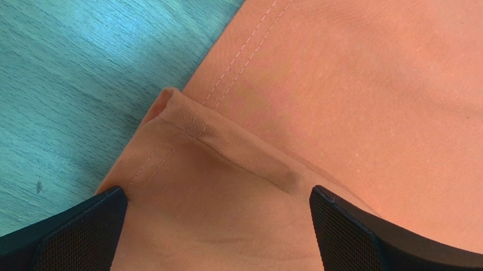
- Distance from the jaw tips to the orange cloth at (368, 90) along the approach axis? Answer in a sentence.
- The approach-axis offset between the TCP and the orange cloth at (368, 90) is 55 mm.
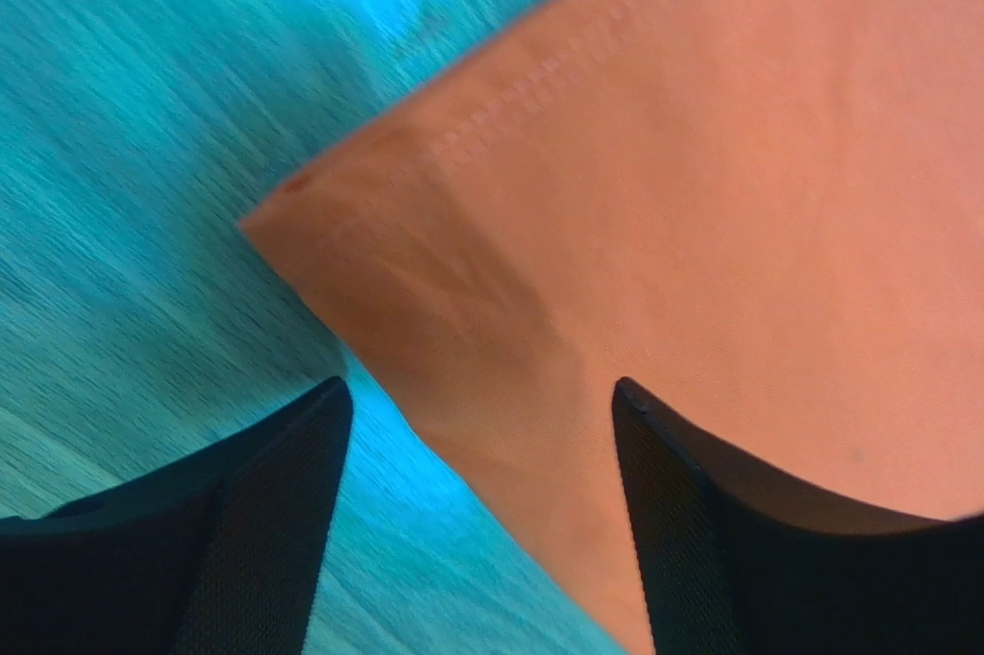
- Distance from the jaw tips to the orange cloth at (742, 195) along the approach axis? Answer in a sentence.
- The approach-axis offset between the TCP and the orange cloth at (742, 195) is 57 mm.
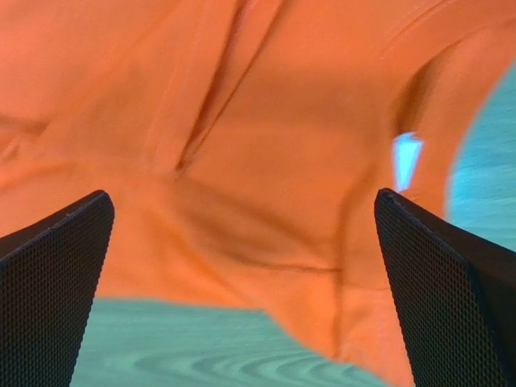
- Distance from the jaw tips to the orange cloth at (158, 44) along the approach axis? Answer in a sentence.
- The approach-axis offset between the TCP and the orange cloth at (158, 44) is 95 mm.
